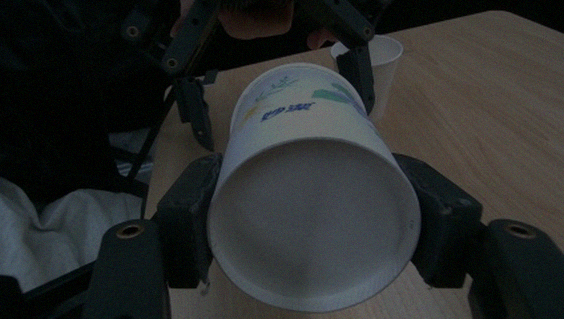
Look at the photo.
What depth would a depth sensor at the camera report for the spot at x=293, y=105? 8 cm.
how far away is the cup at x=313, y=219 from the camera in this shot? 7 cm.
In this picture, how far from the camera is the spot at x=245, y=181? 7 cm.
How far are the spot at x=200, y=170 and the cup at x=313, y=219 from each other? 4 cm.
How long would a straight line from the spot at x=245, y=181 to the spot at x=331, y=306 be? 4 cm.
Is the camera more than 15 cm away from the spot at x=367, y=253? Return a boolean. False
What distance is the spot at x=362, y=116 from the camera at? 9 cm.
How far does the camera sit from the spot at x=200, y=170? 8 cm.
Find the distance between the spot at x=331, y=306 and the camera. 8 cm.
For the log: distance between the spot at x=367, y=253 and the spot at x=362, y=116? 4 cm.
